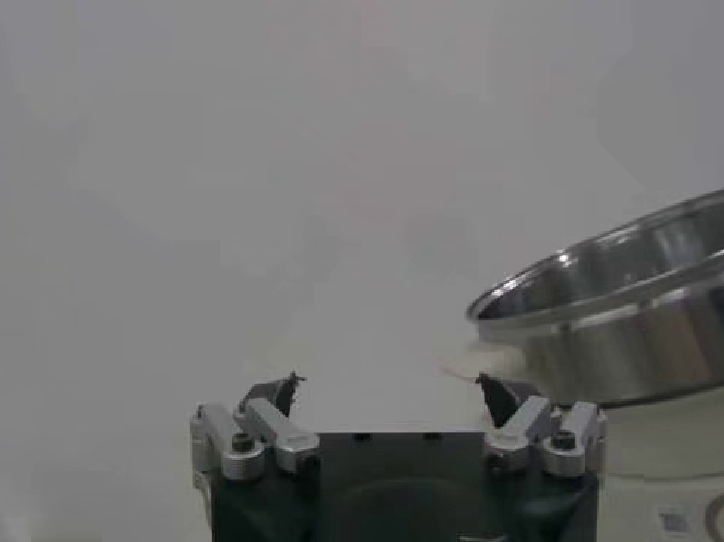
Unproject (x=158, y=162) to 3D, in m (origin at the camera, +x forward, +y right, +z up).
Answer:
(0.607, -0.255, 0.135)

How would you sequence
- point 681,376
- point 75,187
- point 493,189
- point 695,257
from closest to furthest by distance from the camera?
point 681,376, point 695,257, point 75,187, point 493,189

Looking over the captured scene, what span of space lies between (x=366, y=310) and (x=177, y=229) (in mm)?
265

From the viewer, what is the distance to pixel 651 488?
0.320 meters

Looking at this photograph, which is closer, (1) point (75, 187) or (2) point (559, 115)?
(1) point (75, 187)

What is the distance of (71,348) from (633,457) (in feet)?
1.995

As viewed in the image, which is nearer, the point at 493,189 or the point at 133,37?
the point at 133,37

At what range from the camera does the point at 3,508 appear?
0.593 metres

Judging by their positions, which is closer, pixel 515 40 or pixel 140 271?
pixel 140 271

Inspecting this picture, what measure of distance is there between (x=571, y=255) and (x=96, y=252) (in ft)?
1.842

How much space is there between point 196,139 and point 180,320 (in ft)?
0.757

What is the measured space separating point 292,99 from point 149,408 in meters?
0.438

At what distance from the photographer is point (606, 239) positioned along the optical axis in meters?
0.523

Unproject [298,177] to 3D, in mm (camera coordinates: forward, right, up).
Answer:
(637, -83, 122)

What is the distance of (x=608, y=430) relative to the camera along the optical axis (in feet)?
1.059

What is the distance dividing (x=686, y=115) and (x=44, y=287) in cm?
95.3

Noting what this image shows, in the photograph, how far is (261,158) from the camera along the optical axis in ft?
2.061

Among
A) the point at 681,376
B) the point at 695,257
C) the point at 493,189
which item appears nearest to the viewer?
the point at 681,376

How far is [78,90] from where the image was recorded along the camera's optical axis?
58.7 centimetres

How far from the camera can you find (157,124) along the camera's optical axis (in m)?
0.604

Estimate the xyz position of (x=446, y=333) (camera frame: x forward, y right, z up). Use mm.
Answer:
(676, 117, -87)

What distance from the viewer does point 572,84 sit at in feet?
2.355

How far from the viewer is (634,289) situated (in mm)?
294
